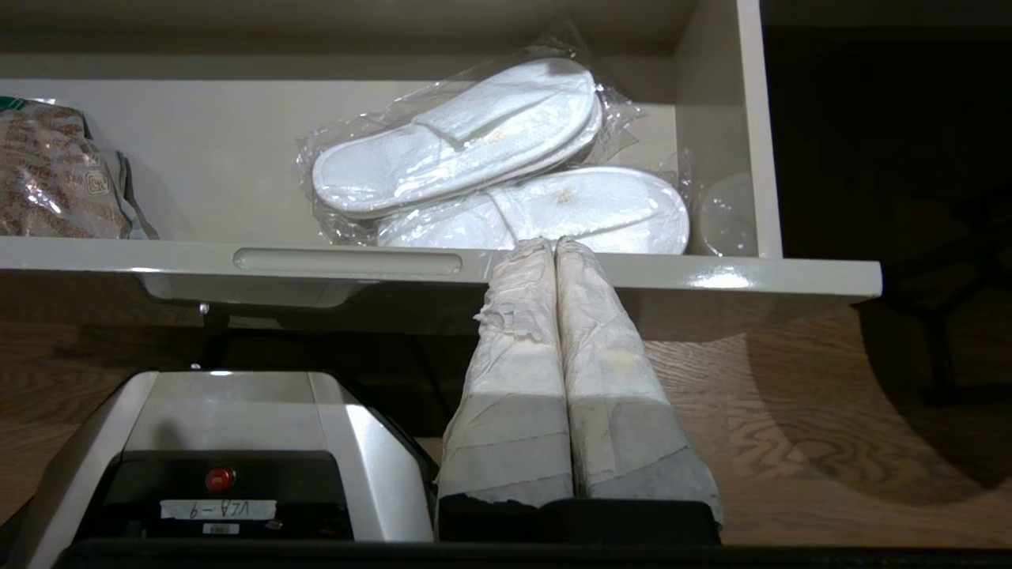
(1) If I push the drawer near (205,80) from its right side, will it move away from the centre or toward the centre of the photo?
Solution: away from the centre
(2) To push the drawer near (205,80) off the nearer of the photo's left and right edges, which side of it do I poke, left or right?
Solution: right
